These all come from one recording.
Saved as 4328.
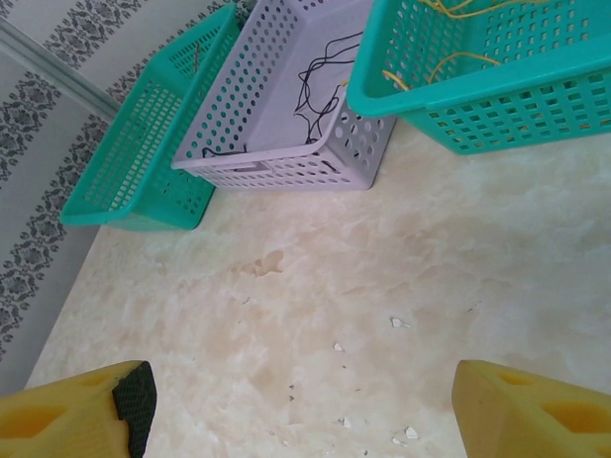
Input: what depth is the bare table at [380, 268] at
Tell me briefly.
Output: Around 0.312 m.
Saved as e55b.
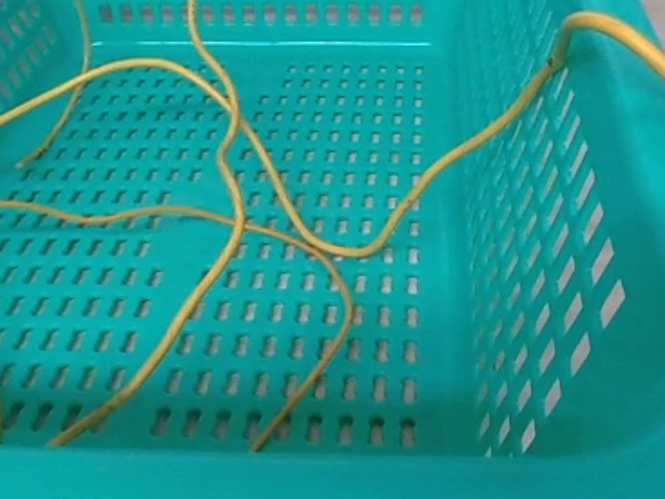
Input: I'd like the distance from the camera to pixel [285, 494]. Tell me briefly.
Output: Maybe 0.077 m.
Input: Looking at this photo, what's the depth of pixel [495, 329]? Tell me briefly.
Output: Somewhere near 0.187 m.
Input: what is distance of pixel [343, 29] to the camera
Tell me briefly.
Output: About 0.370 m from the camera.
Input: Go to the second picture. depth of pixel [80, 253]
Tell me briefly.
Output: Estimated at 0.266 m.
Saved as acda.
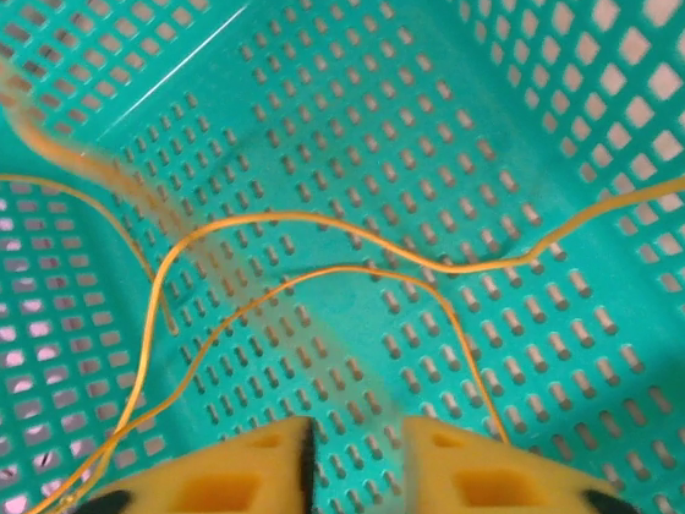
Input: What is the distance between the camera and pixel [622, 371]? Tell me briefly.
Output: Roughly 0.160 m from the viewpoint.
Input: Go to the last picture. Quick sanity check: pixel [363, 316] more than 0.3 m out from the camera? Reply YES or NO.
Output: NO
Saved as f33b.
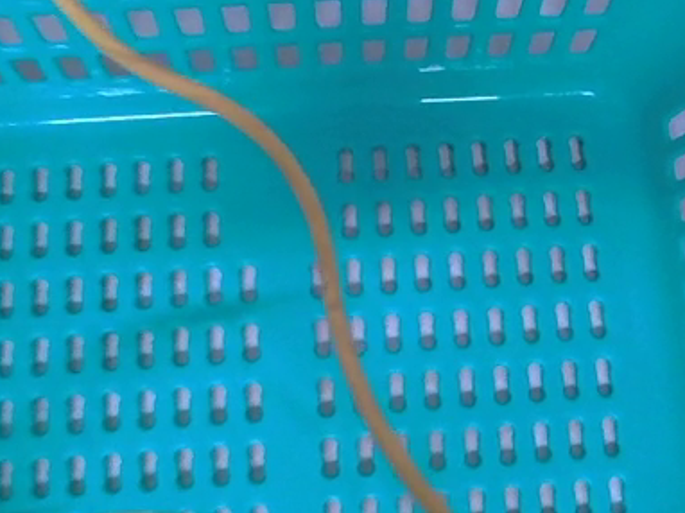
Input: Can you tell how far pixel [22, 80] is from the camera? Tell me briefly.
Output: Close to 0.178 m.
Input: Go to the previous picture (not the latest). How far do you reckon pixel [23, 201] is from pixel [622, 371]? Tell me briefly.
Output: That's roughly 0.263 m.
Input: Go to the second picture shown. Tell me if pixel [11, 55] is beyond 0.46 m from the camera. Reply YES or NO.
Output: NO
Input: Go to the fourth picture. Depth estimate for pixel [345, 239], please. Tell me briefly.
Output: The camera is 0.185 m from pixel [345, 239].
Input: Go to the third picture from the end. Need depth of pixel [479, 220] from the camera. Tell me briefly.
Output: Roughly 0.229 m from the viewpoint.
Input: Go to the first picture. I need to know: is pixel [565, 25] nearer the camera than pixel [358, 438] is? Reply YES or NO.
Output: NO
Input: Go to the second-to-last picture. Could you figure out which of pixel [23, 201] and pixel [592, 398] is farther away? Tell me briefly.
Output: Pixel [23, 201], by depth.
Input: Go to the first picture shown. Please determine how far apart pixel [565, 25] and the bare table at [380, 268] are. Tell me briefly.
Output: Close to 0.240 m.
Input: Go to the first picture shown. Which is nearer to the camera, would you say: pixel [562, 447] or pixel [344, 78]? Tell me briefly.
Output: Pixel [562, 447] is nearer.
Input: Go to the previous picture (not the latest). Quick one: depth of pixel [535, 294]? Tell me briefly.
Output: That's 0.172 m.
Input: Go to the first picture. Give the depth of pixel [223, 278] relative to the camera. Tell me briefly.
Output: Pixel [223, 278] sits about 0.437 m away.
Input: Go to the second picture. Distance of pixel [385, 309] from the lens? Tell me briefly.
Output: I'd estimate 0.238 m.
